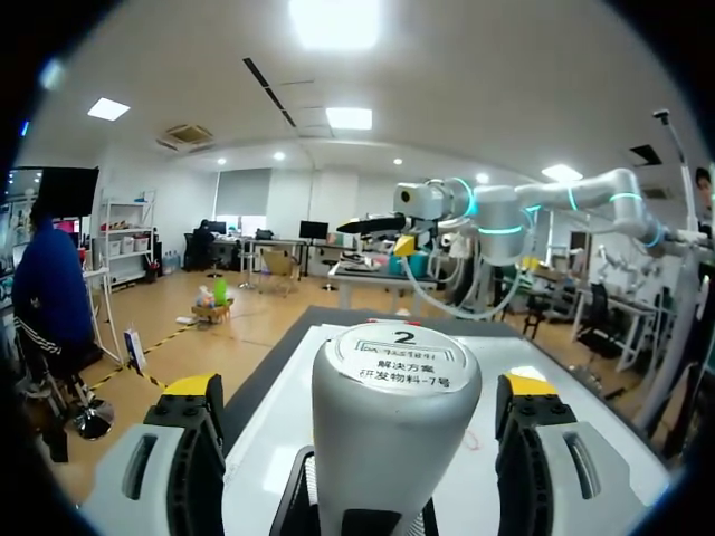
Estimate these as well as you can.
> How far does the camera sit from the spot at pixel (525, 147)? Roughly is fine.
8 ft
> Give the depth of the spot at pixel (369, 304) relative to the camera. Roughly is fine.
11 ft
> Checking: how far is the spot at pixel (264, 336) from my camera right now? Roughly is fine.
7 ft
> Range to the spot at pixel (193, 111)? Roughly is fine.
6 ft
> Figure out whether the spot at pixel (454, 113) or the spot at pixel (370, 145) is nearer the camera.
the spot at pixel (454, 113)
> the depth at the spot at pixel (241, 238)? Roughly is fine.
15 ft
